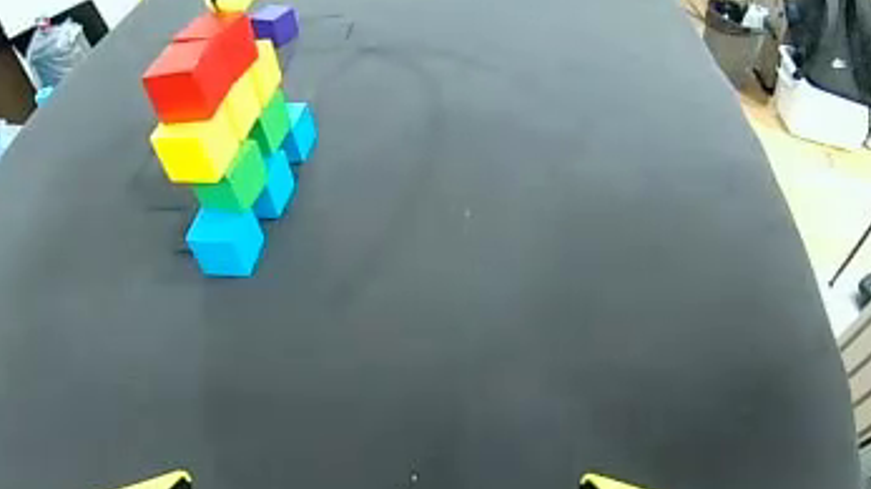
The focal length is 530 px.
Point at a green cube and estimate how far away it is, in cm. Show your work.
Pixel: (239, 189)
Endpoints: (212, 207), (264, 159)
Size in the image = √((264 − 212)² + (207 − 159)²) = 71 px
True size ≈ 3.9 cm
Distance from the camera = focal length × true size / size in the image = 530 × 3.9 / 71 = 29.1 cm
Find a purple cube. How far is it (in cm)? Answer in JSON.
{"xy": [272, 21], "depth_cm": 42.6}
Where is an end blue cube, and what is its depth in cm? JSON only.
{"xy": [299, 141], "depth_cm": 33.3}
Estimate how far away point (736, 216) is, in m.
0.28
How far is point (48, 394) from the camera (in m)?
0.26
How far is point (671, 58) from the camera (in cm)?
38.6
